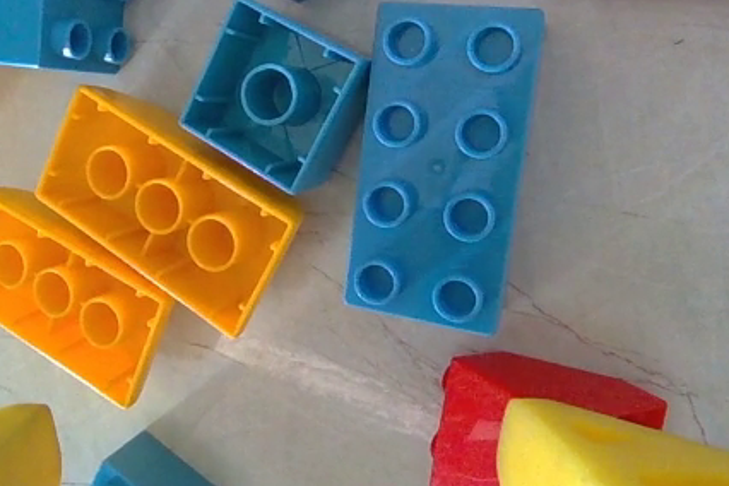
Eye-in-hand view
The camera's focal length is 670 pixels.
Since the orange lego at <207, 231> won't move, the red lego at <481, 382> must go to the left in the image to meet it.
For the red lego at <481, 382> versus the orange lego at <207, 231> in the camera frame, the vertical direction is down.
